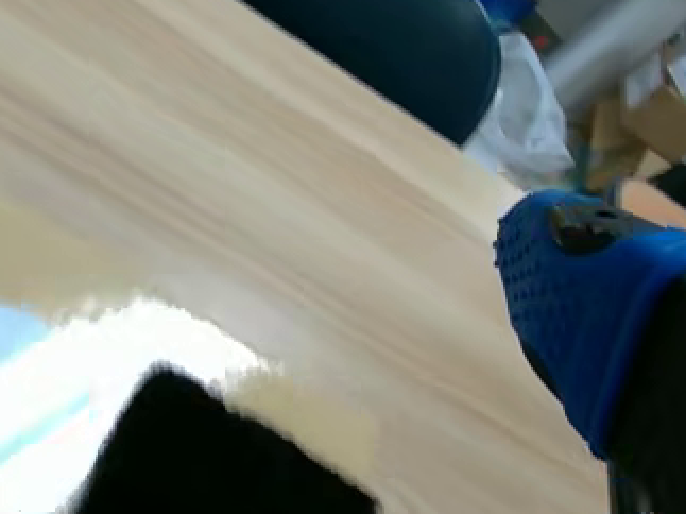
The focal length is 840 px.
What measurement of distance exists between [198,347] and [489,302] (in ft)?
1.069

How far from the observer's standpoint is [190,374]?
0.279 metres

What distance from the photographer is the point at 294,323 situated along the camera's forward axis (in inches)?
18.34

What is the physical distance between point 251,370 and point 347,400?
0.557ft

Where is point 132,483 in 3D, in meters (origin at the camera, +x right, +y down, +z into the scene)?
(-0.062, 0.067, 0.244)

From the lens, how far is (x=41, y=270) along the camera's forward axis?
0.265 metres

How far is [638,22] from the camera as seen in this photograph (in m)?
2.275

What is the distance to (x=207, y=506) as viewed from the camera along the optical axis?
0.251 meters

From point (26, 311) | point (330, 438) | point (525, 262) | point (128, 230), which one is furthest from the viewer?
point (128, 230)

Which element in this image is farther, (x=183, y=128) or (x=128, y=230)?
(x=183, y=128)

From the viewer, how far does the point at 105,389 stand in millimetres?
258

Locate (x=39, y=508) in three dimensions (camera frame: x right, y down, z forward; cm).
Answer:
(-8.5, 7.1, 22.7)

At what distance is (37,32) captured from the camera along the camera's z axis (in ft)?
1.529

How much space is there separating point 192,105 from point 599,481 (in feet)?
1.130

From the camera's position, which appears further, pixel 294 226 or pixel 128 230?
pixel 294 226

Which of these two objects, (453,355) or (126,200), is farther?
(453,355)

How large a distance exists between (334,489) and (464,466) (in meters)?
0.219

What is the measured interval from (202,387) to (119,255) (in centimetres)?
16.7

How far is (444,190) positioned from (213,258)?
0.737 feet

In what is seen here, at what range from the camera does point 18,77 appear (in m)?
0.439

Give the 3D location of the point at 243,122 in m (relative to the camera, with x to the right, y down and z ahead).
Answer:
(-0.065, -0.087, 0.530)

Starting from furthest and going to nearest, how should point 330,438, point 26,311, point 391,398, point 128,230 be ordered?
point 391,398, point 128,230, point 330,438, point 26,311

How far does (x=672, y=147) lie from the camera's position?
2.170 m
